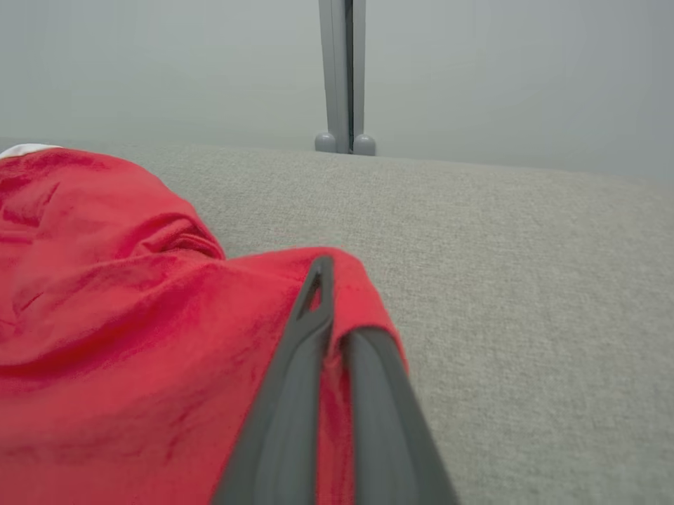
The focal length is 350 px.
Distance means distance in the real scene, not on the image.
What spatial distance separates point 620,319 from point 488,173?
0.533 feet

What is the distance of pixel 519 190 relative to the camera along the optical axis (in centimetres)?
27.0

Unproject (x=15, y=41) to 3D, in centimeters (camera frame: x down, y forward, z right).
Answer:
(-39.5, 60.6, -59.9)

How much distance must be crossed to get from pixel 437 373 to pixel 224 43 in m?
0.576

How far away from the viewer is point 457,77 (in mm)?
484

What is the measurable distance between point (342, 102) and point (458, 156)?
0.693ft

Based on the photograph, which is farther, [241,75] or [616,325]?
[241,75]

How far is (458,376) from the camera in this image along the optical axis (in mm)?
155

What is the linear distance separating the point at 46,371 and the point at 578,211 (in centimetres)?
32.4

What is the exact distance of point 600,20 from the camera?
0.395 metres

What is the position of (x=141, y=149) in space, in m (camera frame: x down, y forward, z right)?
(-0.104, 0.345, -0.198)

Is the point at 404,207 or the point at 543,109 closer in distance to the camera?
the point at 404,207

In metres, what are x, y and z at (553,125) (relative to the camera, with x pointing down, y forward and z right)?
(-0.187, 0.493, 0.319)

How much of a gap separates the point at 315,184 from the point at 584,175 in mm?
235

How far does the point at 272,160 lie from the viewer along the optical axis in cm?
31.9

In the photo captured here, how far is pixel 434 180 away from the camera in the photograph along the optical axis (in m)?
0.283

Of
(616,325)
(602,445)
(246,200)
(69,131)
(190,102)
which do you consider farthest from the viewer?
(69,131)

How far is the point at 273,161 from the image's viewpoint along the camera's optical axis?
1.038ft

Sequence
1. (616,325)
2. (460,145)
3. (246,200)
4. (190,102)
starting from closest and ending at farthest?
(616,325), (246,200), (460,145), (190,102)

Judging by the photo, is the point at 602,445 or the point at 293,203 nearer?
the point at 602,445

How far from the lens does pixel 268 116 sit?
59.6 centimetres

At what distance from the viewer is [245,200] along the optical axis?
259mm
